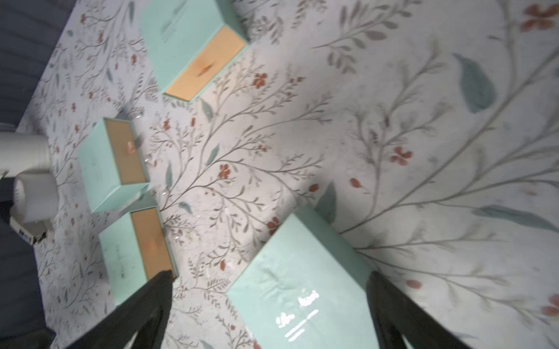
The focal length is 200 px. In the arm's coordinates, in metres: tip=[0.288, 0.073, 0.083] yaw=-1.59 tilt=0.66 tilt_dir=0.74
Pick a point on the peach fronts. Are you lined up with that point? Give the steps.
Peach fronts: pixel (151, 241)
Spot straight below the gripper: (300, 254)
Offset right in the image ≈ -0.196 m
Offset up in the image ≈ -0.031 m (measured parallel to the ground, though from here the point appears above the landing spot)
Image right, in the arm's axes = (cos(yaw), sin(yaw)) = (cos(-1.59), sin(-1.59)) = (-0.019, -1.000)
Image up, in the arm's axes = (-sin(yaw), cos(yaw)) = (1.000, -0.019)
Move = offset right × image right + offset up × image up = -0.196 × (-0.019, -1.000) + (-0.031) × (1.000, -0.019) = (-0.027, 0.197) m
Target = tip + move = (0.288, 0.073) + (-0.027, 0.197) = (0.261, 0.270) m
Length of the move = √((-0.027)² + 0.197²) = 0.199 m
Lined up (within 0.02 m)? 0.199 ≥ 0.02, so no
